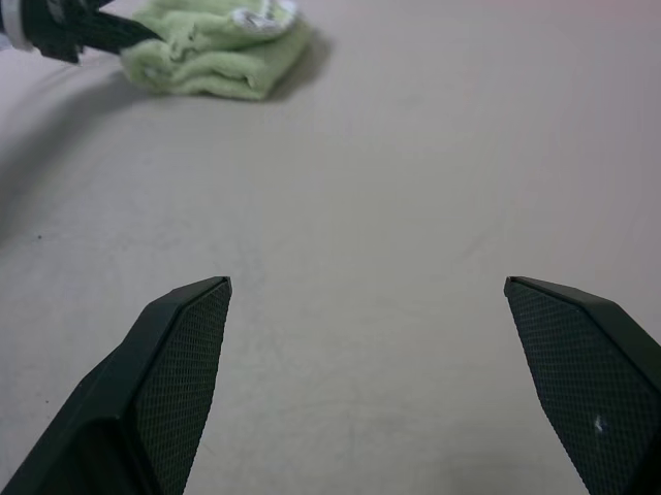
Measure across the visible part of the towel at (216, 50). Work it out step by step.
Physical size ≈ 15.8 cm
Edge pixels: (124, 50), (305, 50)
Size in pixels = 305 − 124 = 181 px
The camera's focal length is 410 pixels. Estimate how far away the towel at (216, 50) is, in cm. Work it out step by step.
Depth = focal length × physical size ÷ size in pixels = 410 × 15.8 ÷ 181 = 35.8 cm
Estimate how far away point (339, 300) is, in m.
0.203
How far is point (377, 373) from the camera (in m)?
0.176
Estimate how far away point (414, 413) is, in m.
0.161
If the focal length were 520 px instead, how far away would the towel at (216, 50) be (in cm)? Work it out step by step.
Depth = focal length × physical size ÷ size in pixels = 520 × 15.8 ÷ 181 = 45.4 cm
